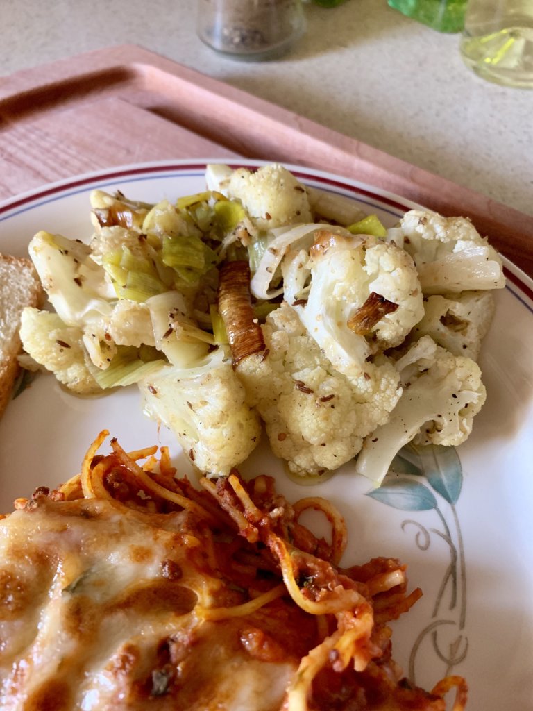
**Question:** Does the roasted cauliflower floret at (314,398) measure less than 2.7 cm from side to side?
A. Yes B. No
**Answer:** B. No

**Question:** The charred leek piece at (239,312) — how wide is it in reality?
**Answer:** 1.3 cm.

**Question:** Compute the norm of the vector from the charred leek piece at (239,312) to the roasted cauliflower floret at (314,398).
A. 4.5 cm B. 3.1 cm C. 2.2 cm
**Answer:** A. 4.5 cm

